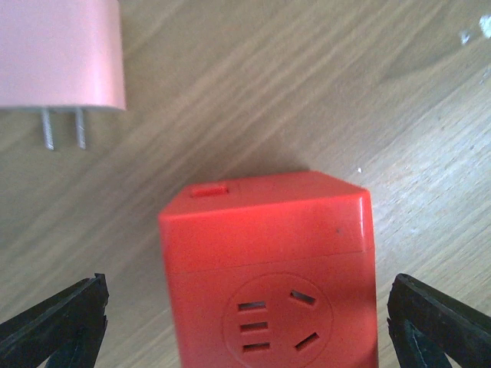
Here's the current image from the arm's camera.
From the fingertips, how would one move along the gripper's axes to arrive at the pink plug at (x=57, y=54), in mm? Positive means right and up and forward. -63, +69, +38
From the fingertips, how would one move along the gripper's axes to arrive at the red cube socket at (x=268, y=268), in mm? Count right and up and forward as positive. +6, +18, -8
